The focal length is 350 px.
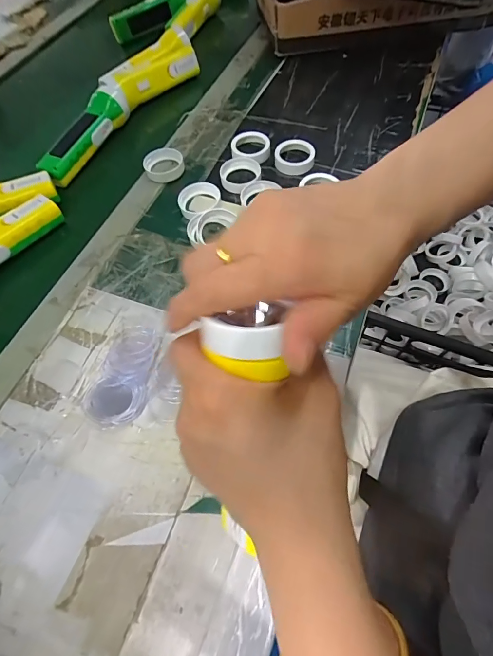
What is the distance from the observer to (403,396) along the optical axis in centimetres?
42.2

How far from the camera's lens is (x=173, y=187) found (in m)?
0.481

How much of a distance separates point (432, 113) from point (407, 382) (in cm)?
62.9

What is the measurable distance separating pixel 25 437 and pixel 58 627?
0.152m

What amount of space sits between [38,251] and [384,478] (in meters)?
0.478

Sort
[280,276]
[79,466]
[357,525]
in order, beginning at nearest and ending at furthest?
1. [280,276]
2. [79,466]
3. [357,525]

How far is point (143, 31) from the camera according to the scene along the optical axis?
0.673 meters

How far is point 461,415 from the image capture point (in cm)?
33.6

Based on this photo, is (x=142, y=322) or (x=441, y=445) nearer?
(x=441, y=445)

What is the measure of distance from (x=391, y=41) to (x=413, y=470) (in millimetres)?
681

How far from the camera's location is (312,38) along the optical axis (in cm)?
57.3

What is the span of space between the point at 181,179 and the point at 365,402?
1.243ft

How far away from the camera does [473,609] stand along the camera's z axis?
0.199m

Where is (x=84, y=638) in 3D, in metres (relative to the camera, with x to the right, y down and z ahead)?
(-0.117, 0.224, 0.256)

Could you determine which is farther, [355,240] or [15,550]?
[15,550]

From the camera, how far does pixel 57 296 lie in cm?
40.0

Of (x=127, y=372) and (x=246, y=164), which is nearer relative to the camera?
(x=127, y=372)

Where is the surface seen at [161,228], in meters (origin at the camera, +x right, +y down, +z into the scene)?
(-0.107, -0.125, 0.444)

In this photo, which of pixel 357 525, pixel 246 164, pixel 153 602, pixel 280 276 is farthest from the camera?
pixel 246 164

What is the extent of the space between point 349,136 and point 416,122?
103 mm

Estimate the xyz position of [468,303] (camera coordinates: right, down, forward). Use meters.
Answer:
(0.356, -0.039, 0.566)

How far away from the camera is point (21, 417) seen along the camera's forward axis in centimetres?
33.8

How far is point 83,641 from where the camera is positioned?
0.255m
